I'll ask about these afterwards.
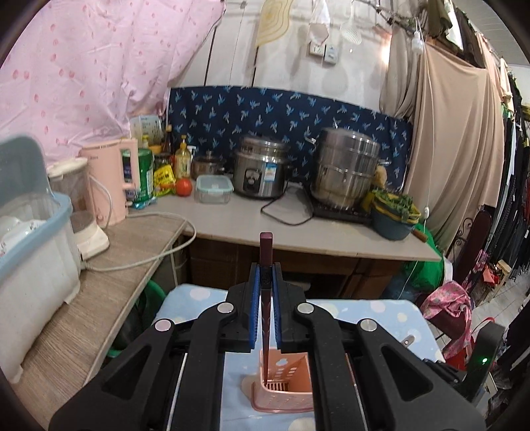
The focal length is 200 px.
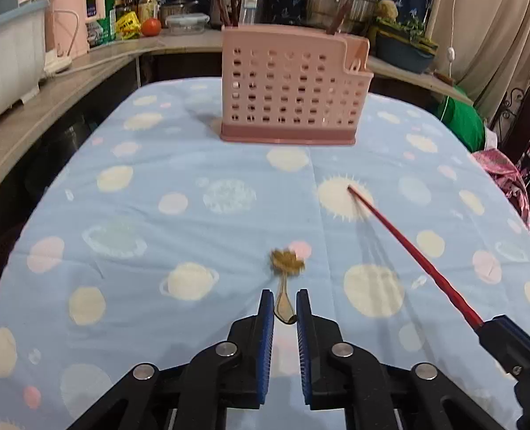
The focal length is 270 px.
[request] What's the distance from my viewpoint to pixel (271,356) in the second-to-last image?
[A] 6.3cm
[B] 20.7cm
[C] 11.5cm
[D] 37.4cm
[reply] [B]
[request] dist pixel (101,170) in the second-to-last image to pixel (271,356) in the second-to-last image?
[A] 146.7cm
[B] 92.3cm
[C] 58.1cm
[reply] [C]
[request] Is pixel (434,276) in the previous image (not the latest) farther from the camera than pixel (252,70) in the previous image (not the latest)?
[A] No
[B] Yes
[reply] [A]
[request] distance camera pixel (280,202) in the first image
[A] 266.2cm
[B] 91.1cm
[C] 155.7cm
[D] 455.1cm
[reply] [B]
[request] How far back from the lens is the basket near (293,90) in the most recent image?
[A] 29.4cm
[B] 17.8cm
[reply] [A]
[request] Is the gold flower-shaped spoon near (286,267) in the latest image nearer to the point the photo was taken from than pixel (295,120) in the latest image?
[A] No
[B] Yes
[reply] [B]
